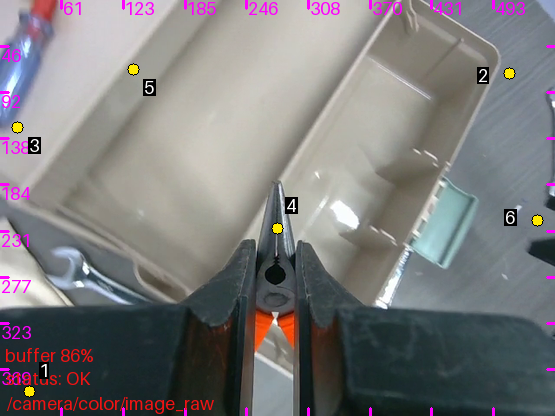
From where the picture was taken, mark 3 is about 9.3 inches away.
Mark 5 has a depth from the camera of 8.5 inches.
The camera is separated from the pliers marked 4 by 5.1 inches.
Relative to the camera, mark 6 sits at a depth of 19.0 inches.
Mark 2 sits 20.5 inches from the camera.
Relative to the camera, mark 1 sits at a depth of 1.2 inches.
